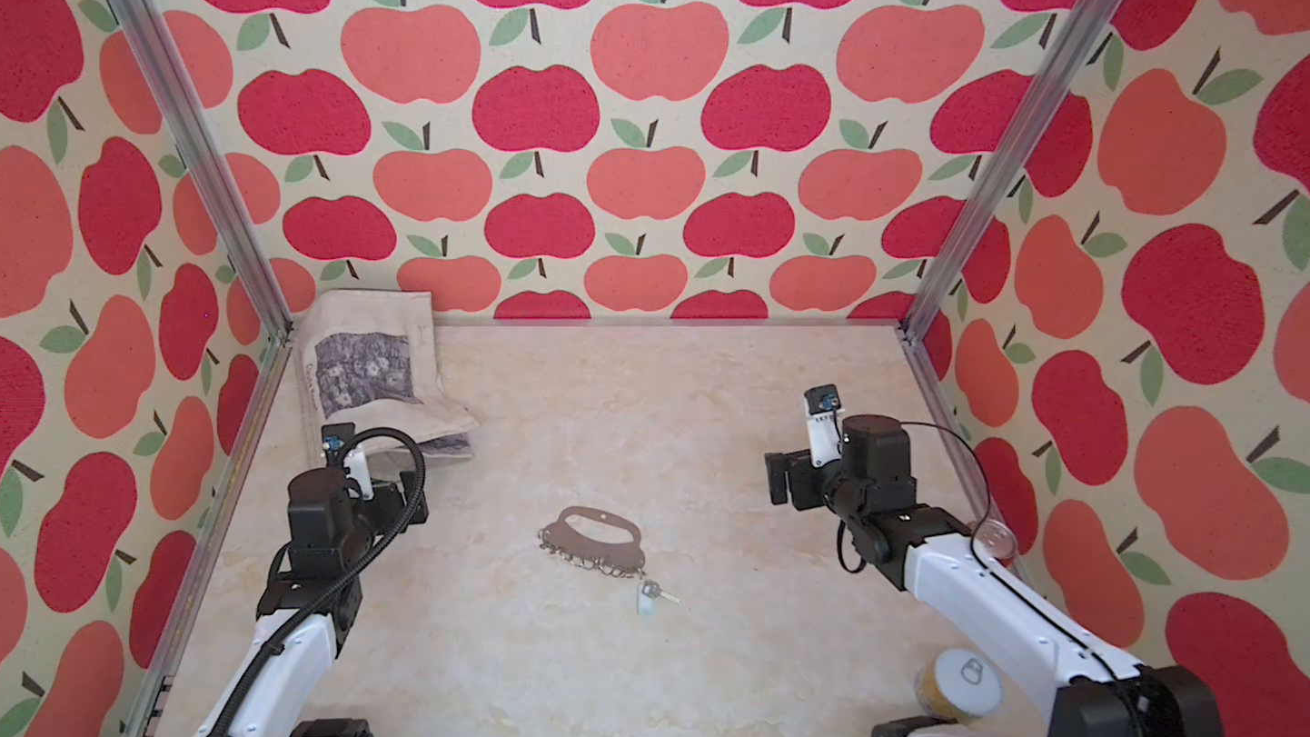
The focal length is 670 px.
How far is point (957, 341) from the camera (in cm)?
115.5
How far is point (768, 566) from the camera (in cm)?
93.7
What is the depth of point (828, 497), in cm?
75.2
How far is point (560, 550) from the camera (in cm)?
93.9
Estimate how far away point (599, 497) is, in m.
1.00
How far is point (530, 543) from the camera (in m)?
0.96
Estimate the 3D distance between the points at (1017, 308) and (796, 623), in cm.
57.4
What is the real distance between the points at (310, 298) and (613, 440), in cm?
61.2
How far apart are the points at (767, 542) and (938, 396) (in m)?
0.48
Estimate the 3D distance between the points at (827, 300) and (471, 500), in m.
0.75
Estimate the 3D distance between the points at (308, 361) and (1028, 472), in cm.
111.6
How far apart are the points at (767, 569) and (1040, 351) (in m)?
0.50
